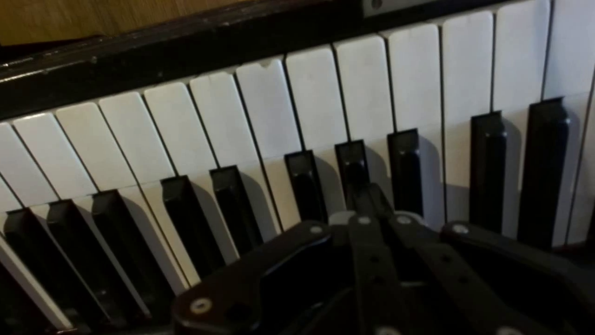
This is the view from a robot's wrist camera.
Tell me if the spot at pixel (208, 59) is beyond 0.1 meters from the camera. Yes
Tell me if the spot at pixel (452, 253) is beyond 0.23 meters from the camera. No
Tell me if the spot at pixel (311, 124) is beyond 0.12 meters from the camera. Yes
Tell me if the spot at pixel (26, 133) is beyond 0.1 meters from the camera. Yes
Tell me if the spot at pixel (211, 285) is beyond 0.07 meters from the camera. Yes
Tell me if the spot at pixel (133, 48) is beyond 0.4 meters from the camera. No
